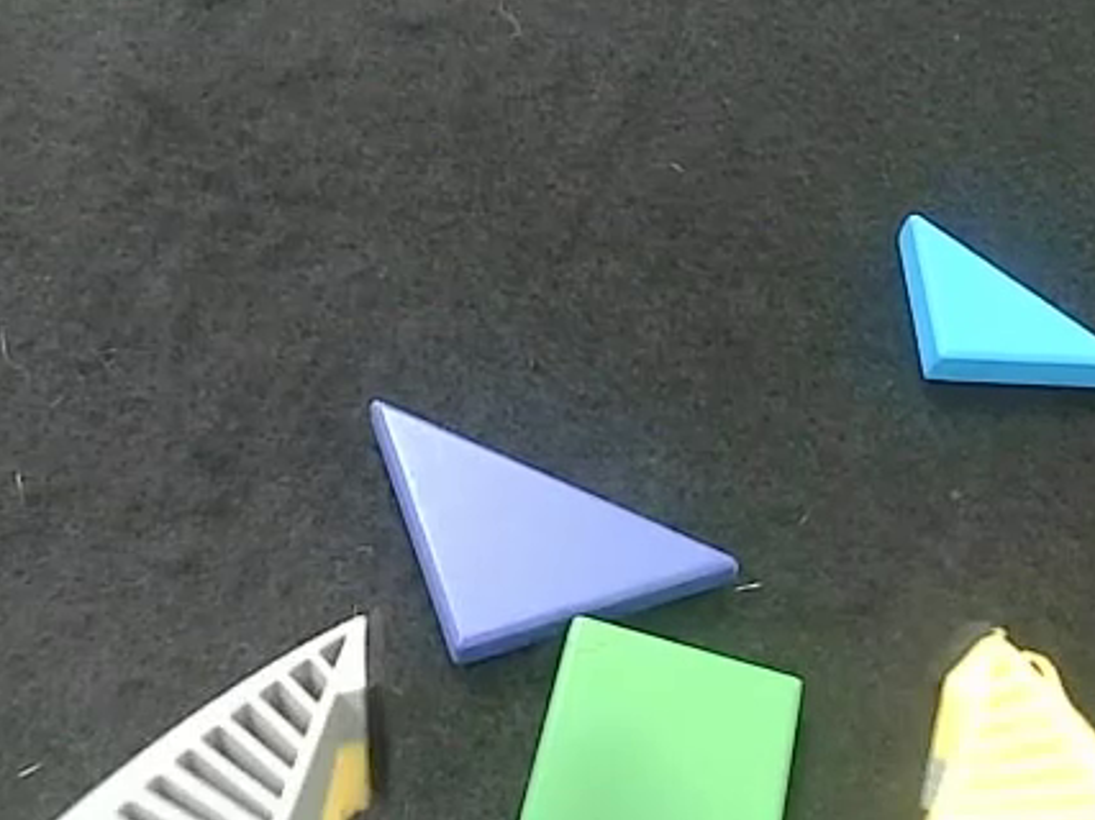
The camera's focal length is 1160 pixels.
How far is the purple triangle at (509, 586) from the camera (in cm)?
18.8
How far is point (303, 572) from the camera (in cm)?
18.8
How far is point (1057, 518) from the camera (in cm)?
19.6
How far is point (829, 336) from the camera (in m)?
0.214
